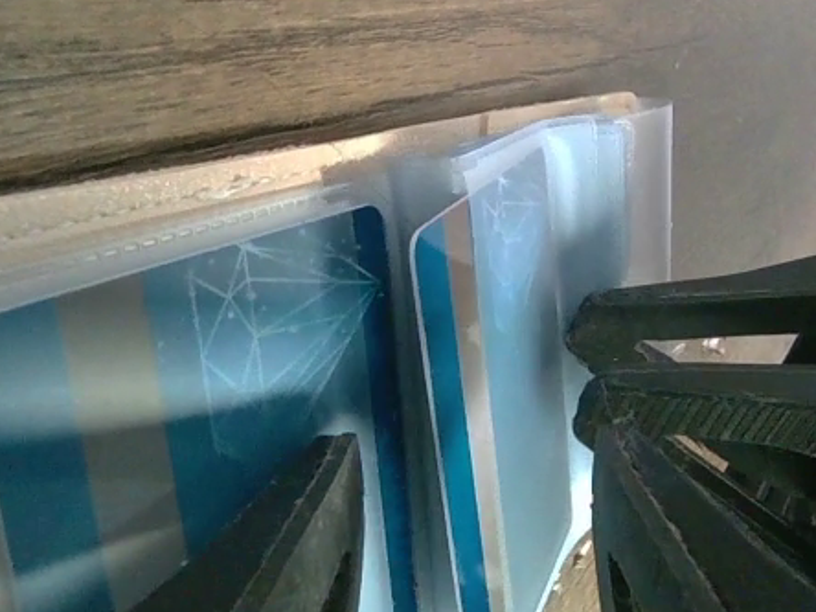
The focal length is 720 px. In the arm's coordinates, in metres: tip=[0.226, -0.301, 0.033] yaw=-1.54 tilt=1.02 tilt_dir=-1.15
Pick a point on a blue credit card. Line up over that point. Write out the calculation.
Blue credit card: pixel (146, 399)
Going straight down, the gripper lands at: (384, 448)
Offset right in the image ~ -0.034 m
Offset up in the image ~ 0.017 m
Image right, in the arm's axes = (cos(yaw), sin(yaw)) = (cos(-1.54), sin(-1.54)) = (0.031, -1.000)
Image up, in the arm's axes = (-sin(yaw), cos(yaw)) = (1.000, 0.031)
Move = offset right * image right + offset up * image up = -0.034 * (0.031, -1.000) + 0.017 * (1.000, 0.031) = (0.016, 0.035) m
Goal = tip + move = (0.226, -0.301) + (0.016, 0.035) = (0.242, -0.266) m
Length of the move = sqrt(0.016**2 + 0.035**2) = 0.038 m
Already lined up (within 0.02 m)? 0.038 >= 0.02, so no
